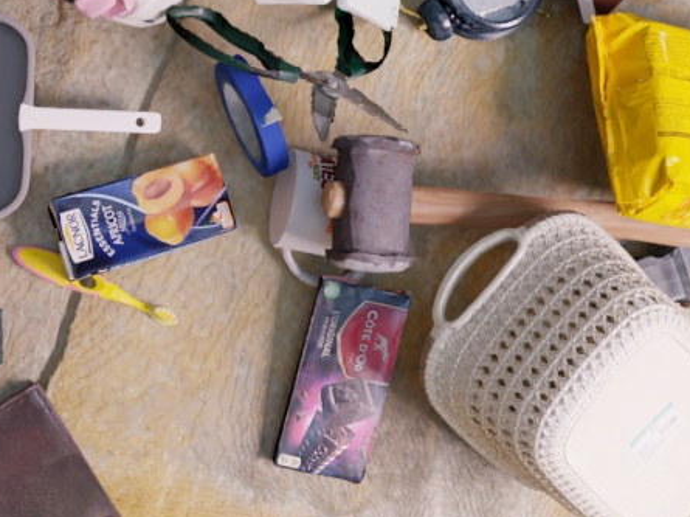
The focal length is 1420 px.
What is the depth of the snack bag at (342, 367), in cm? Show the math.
Edge pixels: (367, 286), (317, 474)
True size parallel to the image plane ≈ 14.9 cm
Apparent size = √((367 - 317)² + (474 - 286)²) = 195 px
Depth = focal length · true size / apparent size = 1420 · 14.9 / 195 = 108.5 cm
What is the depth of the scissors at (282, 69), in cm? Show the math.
Edge pixels: (167, 11), (403, 131)
True size parallel to the image plane ≈ 19.7 cm
Apparent size = √((403 - 167)² + (131 - 11)²) = 265 px
Depth = focal length · true size / apparent size = 1420 · 19.7 / 265 = 105.6 cm
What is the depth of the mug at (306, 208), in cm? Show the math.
Edge pixels: (304, 149), (299, 280)
True size parallel to the image plane ≈ 10.0 cm
Apparent size = √((304 - 299)² + (280 - 149)²) = 131 px
Depth = focal length · true size / apparent size = 1420 · 10.0 / 131 = 108.4 cm
